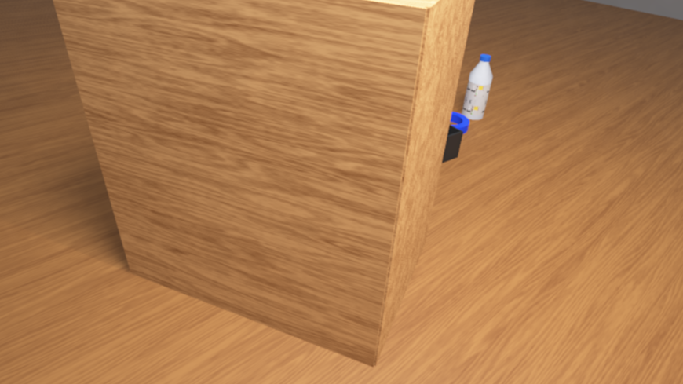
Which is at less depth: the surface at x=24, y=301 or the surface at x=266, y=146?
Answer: Between the surface at x=24, y=301 and the surface at x=266, y=146, the lens is nearest to the surface at x=266, y=146.
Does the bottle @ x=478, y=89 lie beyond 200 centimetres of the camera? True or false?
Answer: false
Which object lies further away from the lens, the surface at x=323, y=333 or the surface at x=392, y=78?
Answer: Of the surface at x=323, y=333 and the surface at x=392, y=78, the more distant from the viewpoint is the surface at x=323, y=333.
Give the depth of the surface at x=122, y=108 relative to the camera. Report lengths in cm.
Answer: Looking through the camera, the surface at x=122, y=108 is about 59.4 centimetres away.
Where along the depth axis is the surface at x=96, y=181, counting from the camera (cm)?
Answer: The surface at x=96, y=181 lies at roughly 102.3 centimetres from the camera.
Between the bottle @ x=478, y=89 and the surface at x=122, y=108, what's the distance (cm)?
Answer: The 3D distance between the bottle @ x=478, y=89 and the surface at x=122, y=108 comes to 103.2 centimetres.
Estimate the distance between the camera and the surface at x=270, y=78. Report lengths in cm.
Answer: Measured from the camera, the surface at x=270, y=78 is 48.3 centimetres away.
